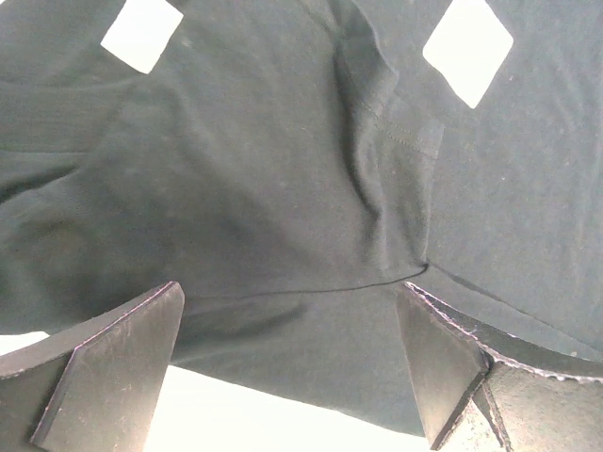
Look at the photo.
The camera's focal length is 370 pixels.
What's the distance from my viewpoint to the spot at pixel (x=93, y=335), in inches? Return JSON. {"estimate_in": 3.5}
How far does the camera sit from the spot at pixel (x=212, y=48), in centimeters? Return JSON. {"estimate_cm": 16.4}
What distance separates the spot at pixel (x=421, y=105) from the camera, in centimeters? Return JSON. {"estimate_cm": 21.0}
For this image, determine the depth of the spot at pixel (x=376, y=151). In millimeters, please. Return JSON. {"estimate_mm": 204}
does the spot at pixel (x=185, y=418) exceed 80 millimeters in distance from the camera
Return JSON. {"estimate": true}
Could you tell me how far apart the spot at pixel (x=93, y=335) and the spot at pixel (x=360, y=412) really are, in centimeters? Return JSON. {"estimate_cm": 19.3}
